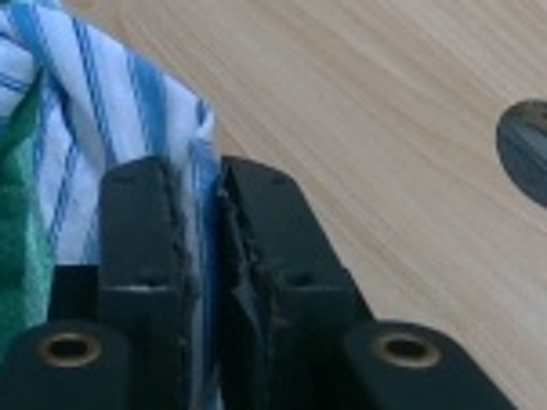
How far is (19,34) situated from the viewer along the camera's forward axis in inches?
3.73

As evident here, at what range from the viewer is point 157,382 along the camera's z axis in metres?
0.073

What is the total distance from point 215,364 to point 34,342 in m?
0.028

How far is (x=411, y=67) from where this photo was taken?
0.319 meters

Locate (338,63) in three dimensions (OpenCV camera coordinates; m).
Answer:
(0.023, -0.054, 0.308)

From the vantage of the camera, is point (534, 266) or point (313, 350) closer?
point (313, 350)

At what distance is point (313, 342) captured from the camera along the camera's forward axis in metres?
0.075

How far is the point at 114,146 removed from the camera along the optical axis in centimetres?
9.1

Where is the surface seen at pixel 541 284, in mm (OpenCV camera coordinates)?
(91, 27, 299)

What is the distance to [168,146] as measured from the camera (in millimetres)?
89

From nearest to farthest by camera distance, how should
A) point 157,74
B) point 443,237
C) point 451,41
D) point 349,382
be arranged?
point 349,382 < point 157,74 < point 443,237 < point 451,41

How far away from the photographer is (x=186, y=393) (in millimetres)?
80

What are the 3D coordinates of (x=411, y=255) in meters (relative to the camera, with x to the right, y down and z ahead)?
(0.045, 0.017, 0.285)

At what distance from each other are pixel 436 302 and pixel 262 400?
0.698 ft

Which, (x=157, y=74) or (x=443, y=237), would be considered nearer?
(x=157, y=74)

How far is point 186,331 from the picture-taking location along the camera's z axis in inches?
3.21

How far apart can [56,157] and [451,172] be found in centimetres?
22.9

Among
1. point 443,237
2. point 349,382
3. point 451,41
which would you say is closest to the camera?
point 349,382

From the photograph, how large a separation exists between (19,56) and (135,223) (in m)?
0.030

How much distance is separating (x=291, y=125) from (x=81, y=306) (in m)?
0.219

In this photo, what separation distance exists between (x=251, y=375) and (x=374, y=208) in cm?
21.3

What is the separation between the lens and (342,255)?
276mm
